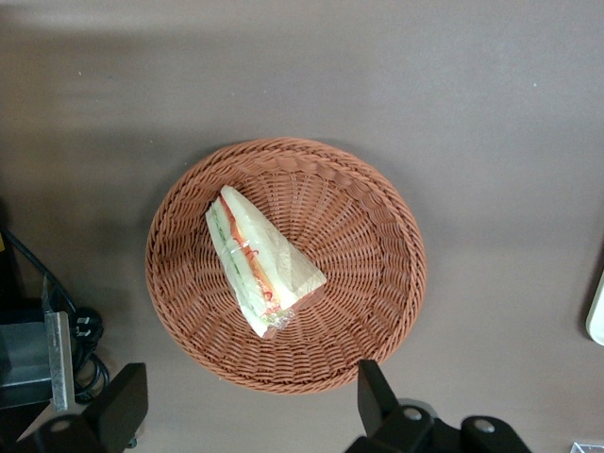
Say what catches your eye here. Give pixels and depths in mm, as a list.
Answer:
- reddish-brown wicker basket [377,283]: 421 mm
- sandwich [260,261]: 326 mm

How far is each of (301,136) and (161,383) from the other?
1.246 feet

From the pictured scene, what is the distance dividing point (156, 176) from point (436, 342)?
392 millimetres

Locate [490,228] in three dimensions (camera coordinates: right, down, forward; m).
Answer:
(0.210, -0.003, 0.413)

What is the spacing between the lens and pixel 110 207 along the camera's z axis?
16.42 inches

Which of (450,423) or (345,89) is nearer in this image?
(345,89)

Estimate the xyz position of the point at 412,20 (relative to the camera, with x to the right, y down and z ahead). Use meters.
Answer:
(0.103, -0.202, 0.348)

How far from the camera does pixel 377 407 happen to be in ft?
0.392

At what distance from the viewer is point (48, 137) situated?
0.394 m

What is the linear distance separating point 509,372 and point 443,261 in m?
0.189

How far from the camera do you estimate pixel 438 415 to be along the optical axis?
1.643 ft

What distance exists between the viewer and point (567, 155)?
1.260ft

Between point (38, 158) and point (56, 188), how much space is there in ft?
0.118

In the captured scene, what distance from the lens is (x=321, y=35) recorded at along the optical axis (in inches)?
13.94

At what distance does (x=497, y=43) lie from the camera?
35.2 cm

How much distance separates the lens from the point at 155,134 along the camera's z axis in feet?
1.278

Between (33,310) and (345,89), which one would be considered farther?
(33,310)

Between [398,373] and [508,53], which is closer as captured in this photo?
[508,53]
